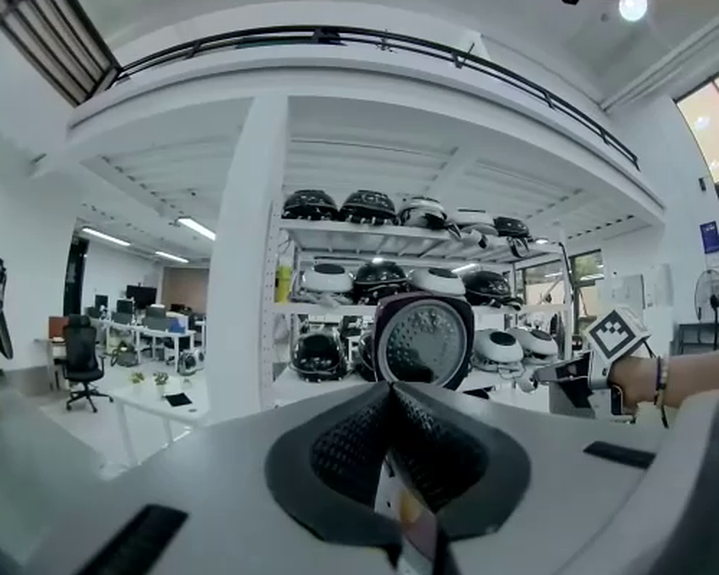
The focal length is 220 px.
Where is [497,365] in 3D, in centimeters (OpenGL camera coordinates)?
(84.9, -49.9, -115.7)

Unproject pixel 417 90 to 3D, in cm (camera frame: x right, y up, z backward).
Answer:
(34.5, 130.9, -109.4)

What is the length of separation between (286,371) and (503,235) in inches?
67.20

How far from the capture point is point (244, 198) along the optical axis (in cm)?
96.9

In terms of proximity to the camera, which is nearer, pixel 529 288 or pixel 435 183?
pixel 435 183

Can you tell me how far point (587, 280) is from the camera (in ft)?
10.884

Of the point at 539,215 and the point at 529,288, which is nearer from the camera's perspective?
the point at 539,215

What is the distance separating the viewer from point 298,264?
5.472 ft

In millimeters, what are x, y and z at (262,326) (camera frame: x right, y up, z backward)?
(-475, -191, -1037)

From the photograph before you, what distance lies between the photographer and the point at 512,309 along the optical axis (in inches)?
43.17

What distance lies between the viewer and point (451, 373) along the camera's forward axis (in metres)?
0.512

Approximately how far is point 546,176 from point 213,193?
14.192 feet

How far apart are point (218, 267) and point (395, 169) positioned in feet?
6.617

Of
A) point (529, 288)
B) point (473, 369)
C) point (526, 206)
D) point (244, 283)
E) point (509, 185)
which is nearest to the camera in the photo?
point (244, 283)

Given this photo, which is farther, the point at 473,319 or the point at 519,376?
the point at 519,376

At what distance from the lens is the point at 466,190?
2.441 meters

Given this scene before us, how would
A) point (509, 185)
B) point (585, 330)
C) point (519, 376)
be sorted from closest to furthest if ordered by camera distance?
point (519, 376) → point (509, 185) → point (585, 330)

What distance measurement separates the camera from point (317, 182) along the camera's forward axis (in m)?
2.518

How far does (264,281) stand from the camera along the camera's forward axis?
105.6cm

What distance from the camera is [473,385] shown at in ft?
3.598

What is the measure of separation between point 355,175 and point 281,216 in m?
1.584

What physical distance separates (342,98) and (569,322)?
7.176ft

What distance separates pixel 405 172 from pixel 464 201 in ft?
3.523
